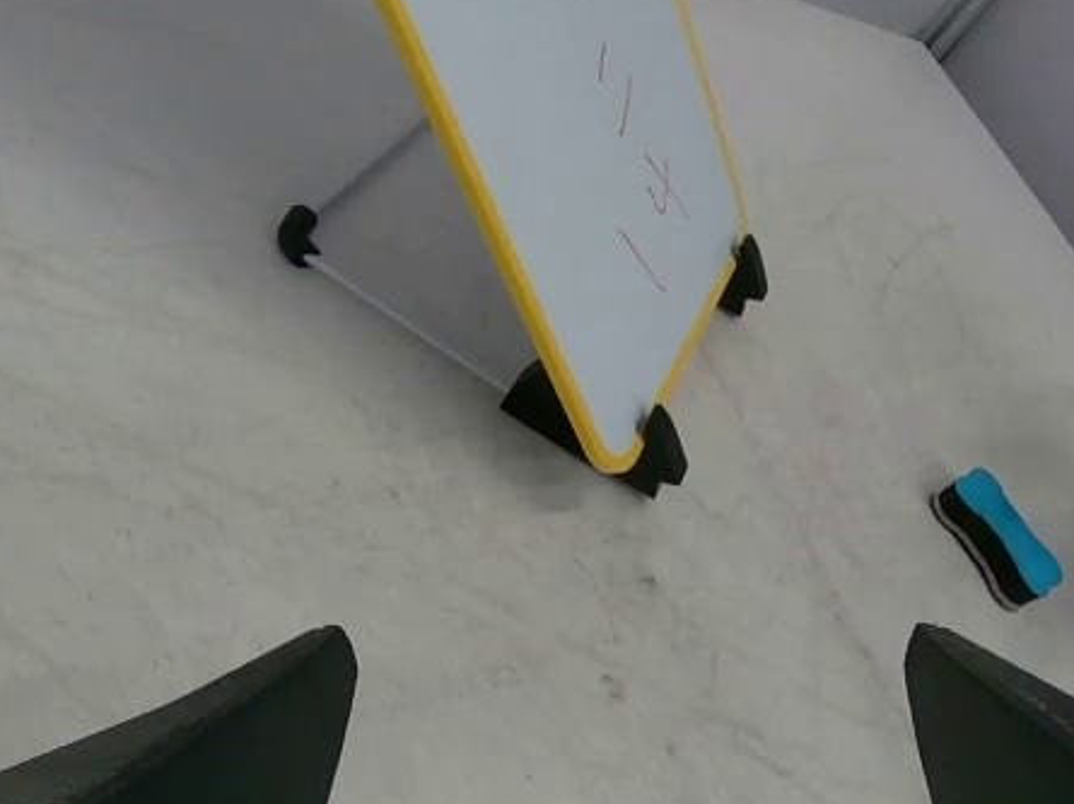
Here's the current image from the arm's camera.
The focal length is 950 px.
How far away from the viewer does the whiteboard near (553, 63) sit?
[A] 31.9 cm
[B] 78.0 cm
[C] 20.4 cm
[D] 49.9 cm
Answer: A
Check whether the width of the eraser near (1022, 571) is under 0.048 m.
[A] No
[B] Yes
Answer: B
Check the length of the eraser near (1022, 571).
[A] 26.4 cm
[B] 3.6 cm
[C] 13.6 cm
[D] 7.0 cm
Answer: D
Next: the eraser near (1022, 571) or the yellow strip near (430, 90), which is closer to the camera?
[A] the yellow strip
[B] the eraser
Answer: A
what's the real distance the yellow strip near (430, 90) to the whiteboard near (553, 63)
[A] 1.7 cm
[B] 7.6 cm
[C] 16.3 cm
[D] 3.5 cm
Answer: B
